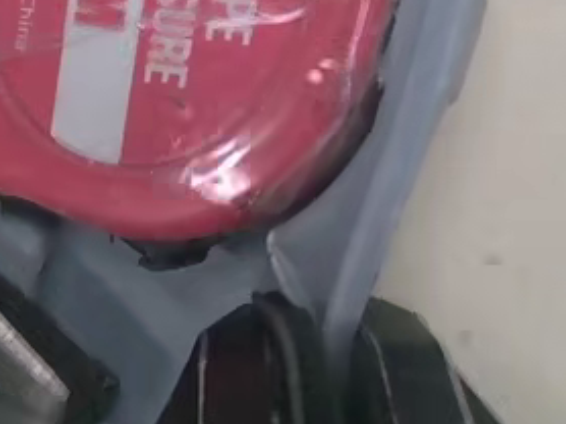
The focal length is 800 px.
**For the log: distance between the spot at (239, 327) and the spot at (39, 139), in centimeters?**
3.3 centimeters.

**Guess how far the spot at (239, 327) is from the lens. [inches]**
3.1 inches.

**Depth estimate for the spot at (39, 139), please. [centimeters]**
9.1 centimeters.

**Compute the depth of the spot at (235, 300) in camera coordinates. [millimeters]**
99 millimeters.

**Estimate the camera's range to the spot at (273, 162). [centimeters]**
8.1 centimeters.

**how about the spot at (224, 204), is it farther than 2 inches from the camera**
Yes.

